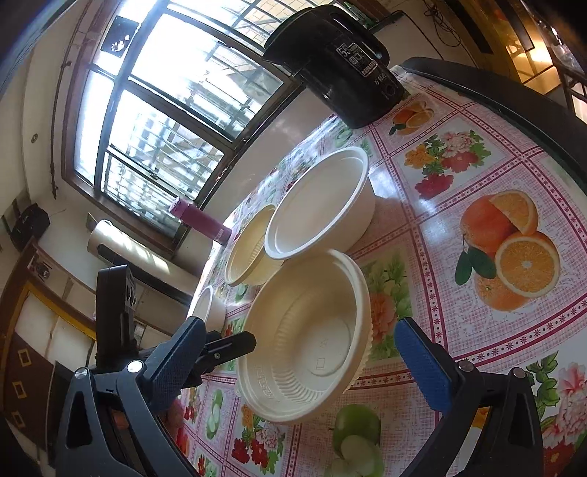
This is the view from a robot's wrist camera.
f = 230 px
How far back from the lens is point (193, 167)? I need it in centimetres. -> Close to 152.3 centimetres.
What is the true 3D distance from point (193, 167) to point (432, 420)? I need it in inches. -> Approximately 73.2 inches.
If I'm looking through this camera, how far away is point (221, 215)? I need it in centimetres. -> It's 168.4 centimetres away.
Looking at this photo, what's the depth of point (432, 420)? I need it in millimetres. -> Around 86 millimetres.
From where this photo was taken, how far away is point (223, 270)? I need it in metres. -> Roughly 0.578 metres.
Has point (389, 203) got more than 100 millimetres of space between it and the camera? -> yes
